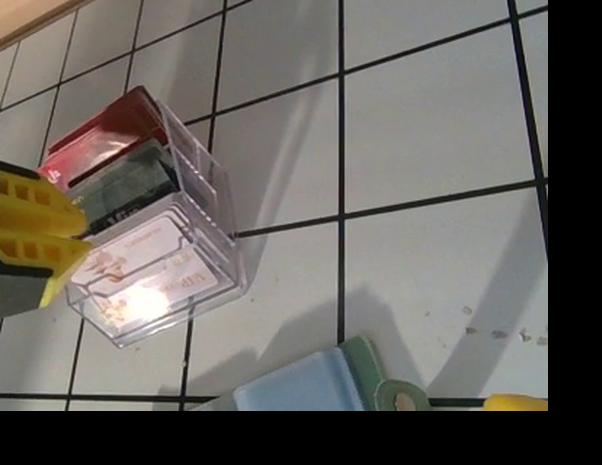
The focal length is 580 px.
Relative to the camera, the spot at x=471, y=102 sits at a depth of 0.319 m.
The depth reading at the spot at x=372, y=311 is 0.298 m.
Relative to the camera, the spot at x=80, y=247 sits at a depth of 0.296 m.
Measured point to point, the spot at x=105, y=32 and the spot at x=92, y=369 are 0.329 m apart.
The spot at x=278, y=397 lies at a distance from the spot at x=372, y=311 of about 0.065 m.
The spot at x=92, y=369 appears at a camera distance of 0.378 m.
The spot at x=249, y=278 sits 0.345 m from the camera.
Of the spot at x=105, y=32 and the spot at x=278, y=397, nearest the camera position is the spot at x=278, y=397.
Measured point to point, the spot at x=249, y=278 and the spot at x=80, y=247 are 0.102 m apart.
